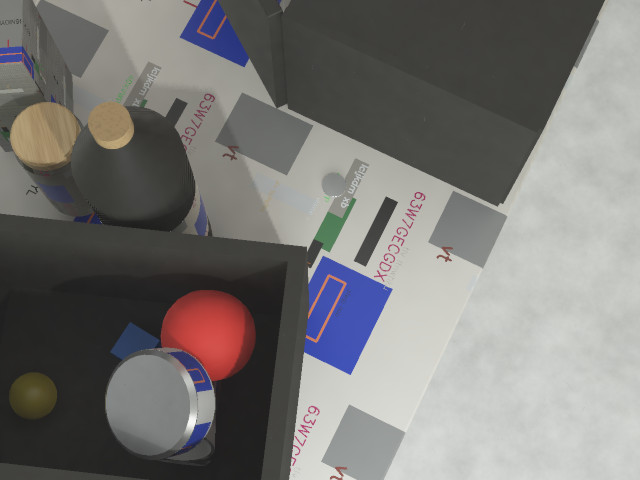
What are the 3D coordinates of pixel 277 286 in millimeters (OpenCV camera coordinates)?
(-36, 39, 935)

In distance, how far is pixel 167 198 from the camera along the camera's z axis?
2.792ft

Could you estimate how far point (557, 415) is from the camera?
1641 millimetres

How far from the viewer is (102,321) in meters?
1.054

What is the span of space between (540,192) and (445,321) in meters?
0.728

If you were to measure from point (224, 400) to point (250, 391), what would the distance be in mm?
26

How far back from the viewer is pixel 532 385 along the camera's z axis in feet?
5.422

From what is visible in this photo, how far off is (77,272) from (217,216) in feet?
0.555

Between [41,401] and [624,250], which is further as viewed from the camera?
[624,250]

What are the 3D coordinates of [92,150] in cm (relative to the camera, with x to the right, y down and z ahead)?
(-16.7, -6.5, 80.9)

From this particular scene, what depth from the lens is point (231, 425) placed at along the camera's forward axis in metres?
1.029

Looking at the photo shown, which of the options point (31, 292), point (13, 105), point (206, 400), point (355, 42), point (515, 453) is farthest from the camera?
point (515, 453)

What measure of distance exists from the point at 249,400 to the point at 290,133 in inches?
10.62

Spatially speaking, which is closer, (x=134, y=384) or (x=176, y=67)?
(x=134, y=384)

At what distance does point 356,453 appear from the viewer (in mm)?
1025

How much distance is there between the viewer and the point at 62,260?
0.930 m

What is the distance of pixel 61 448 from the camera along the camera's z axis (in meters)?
1.023
